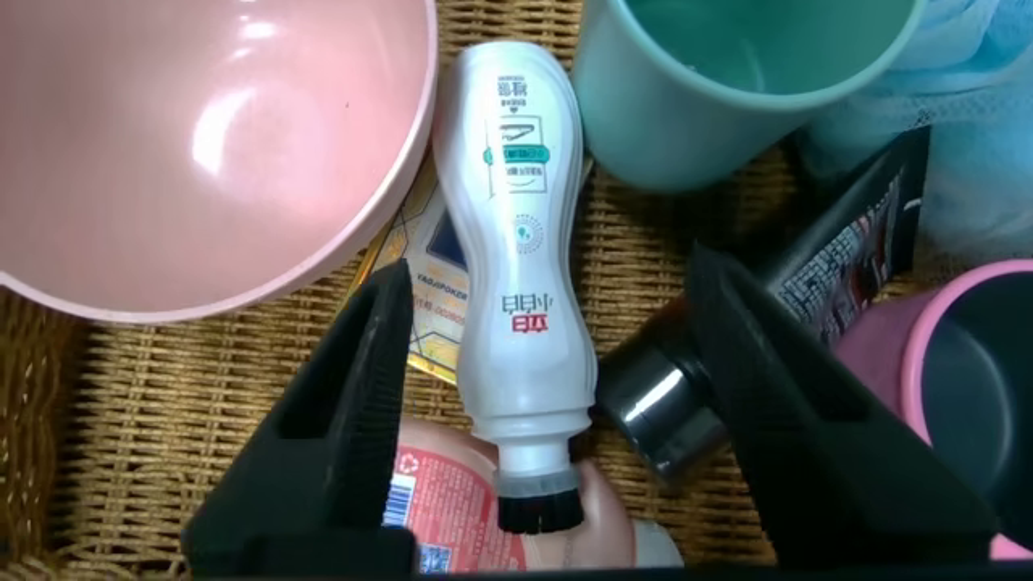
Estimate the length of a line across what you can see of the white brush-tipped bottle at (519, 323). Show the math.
True size ≈ 14.2 cm
Edges: (502, 43), (533, 533)
Size in pixels = √((533 - 502)² + (533 - 43)²) = 491 px
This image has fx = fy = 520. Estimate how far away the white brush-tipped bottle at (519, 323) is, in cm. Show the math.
Depth = focal length · true size / size in pixels = 520 · 14.2 / 491 = 15.0 cm
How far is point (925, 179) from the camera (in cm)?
16.1
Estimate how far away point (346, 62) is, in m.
0.18
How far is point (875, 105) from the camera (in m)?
0.15
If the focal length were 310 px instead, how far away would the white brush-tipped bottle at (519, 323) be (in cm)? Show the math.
Depth = focal length · true size / size in pixels = 310 · 14.2 / 491 = 9.0 cm
